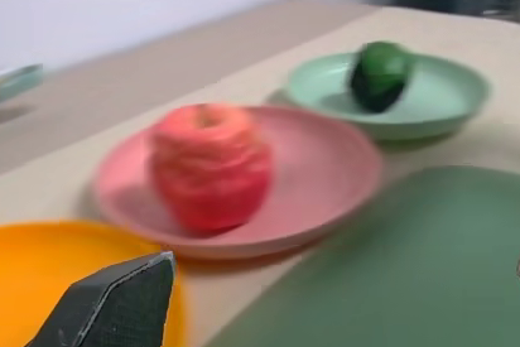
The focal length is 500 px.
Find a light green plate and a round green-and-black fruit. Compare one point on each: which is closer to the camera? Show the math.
Light green plate: at (448, 99), depth ≈ 48.4 cm
Round green-and-black fruit: at (379, 73), depth ≈ 43.9 cm
Compare the depths: 43.9 < 48.4
Closer: round green-and-black fruit
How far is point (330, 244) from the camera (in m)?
0.30
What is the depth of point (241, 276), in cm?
27.8
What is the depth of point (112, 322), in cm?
7.2
